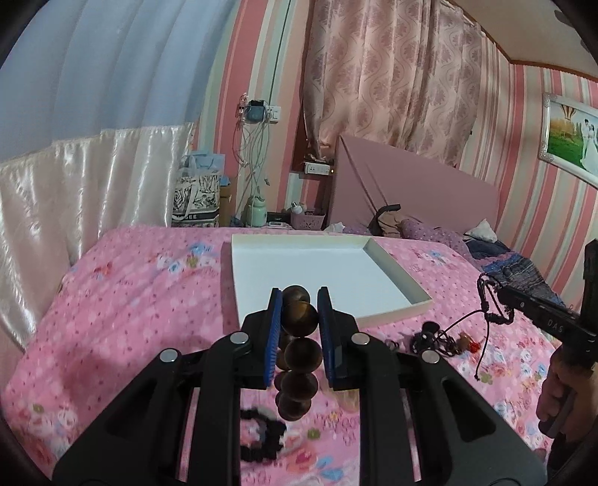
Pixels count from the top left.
Query: Checking: how far is the spot at (375, 176) from my camera right now, in centimetres? Round it.
Result: Its depth is about 127 cm.
Query: which one is more distant the spot at (213, 275) or the spot at (476, 118)
Result: The spot at (476, 118) is the farther one.
Query: How far off is the spot at (375, 176) from the spot at (391, 247), in centimetres? Round it.
Result: I'd say 84 cm.
Query: The spot at (239, 135) to the spot at (281, 44), how far, in centimetres? Round it.
Result: Roughly 58 cm in a straight line.
Query: What's the range from the camera to the spot at (391, 247), in centimetres? Round it.
Result: I'd say 56 cm.
Query: Work out how far the spot at (367, 230) is from the camera's viewpoint. I need it in centimetres. Round it.
Result: Somewhere near 134 cm.
Query: How far away does the spot at (239, 135) sit from the point where this was shot, in centimetres? Round it.
Result: Looks like 112 cm.
Query: What's the distance to the spot at (281, 44) from the camera position, in centimetres? Round it.
Result: Roughly 91 cm.
